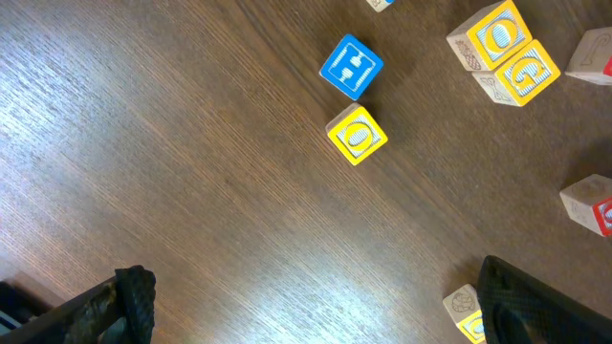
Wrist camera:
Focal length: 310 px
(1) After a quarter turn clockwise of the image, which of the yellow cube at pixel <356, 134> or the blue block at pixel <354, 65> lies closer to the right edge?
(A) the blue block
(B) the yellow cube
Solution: A
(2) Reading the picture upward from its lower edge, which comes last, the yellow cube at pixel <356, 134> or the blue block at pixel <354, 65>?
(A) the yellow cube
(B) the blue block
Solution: B
